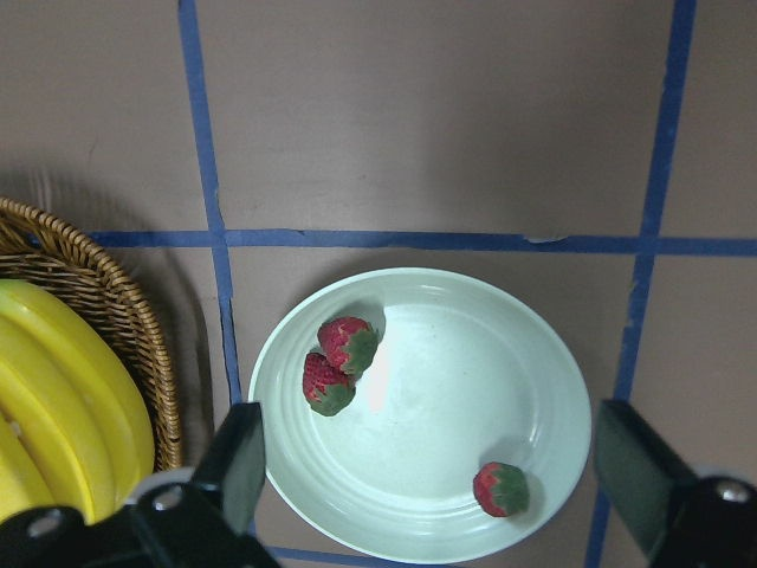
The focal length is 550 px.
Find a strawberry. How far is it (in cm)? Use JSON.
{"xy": [500, 490], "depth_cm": 31.7}
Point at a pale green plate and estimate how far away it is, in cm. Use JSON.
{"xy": [471, 383], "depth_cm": 32.8}
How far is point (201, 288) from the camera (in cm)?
33.5
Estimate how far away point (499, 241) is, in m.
0.301
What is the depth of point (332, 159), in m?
0.298
